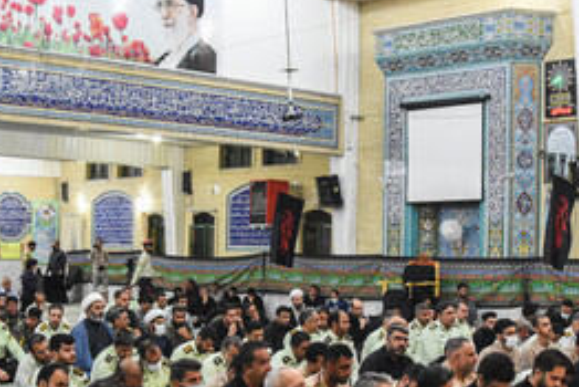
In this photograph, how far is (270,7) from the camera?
15.6 m

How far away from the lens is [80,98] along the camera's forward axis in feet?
42.8

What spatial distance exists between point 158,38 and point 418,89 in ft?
12.6

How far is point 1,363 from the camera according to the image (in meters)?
7.41

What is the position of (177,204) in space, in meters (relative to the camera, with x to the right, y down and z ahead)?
(-2.03, 0.21, 18.21)

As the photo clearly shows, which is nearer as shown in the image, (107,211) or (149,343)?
(149,343)

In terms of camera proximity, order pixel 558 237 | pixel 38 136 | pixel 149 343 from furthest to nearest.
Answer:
pixel 38 136 → pixel 558 237 → pixel 149 343

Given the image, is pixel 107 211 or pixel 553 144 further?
pixel 107 211

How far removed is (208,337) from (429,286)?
5.89 metres

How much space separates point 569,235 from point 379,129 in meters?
4.66

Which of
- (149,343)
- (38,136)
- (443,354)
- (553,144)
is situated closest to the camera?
(149,343)

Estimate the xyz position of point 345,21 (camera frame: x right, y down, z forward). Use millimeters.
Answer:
(878, -2701, 16114)

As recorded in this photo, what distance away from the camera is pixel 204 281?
14.9m

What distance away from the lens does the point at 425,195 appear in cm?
1460

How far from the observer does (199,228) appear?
1810cm

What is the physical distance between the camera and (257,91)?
15.0 meters

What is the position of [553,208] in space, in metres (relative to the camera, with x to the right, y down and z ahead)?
(2.78, 0.17, 10.76)

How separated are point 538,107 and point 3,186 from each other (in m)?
11.0

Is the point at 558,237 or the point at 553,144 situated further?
the point at 553,144

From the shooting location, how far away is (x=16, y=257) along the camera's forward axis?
65.0 feet

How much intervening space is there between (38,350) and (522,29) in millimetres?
9751

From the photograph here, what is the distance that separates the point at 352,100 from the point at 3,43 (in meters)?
5.64

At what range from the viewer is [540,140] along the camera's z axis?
44.8ft
